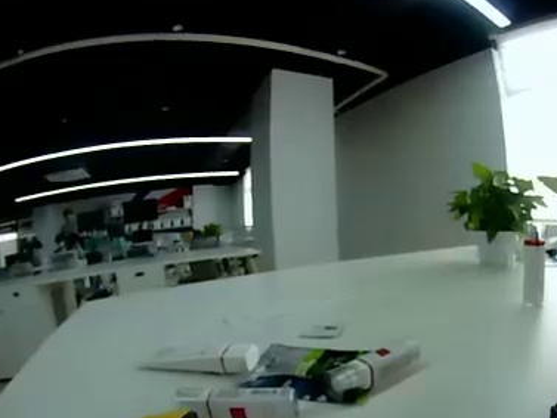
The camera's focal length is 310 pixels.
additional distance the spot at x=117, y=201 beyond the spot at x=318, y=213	2.21 m.
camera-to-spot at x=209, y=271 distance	3.81 m.
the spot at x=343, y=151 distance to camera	4.26 m.
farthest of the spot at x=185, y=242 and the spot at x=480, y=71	The spot at x=185, y=242.
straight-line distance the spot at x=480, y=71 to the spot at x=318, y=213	2.07 m.
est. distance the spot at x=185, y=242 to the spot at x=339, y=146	2.84 m.
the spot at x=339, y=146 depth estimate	4.36 m.
